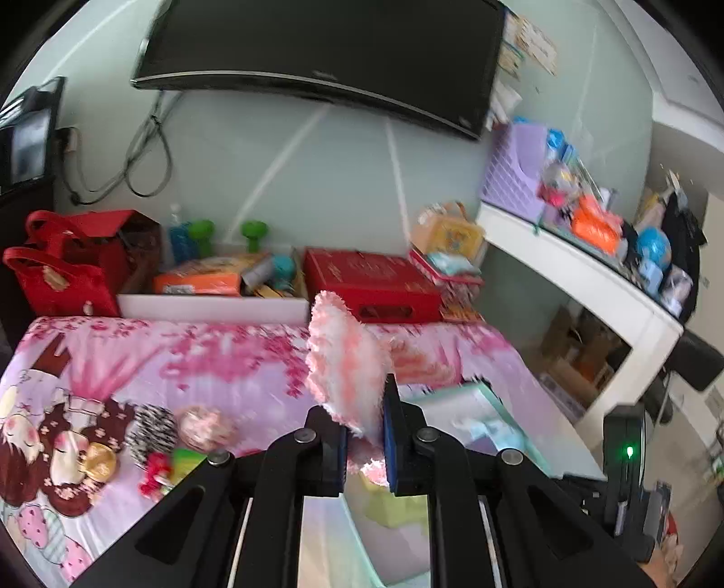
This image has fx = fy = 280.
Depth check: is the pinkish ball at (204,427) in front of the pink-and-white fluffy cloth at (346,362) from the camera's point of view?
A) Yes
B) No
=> B) No
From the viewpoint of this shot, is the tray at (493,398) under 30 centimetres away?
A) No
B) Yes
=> A) No
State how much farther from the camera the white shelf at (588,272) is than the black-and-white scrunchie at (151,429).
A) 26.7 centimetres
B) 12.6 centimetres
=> A) 26.7 centimetres
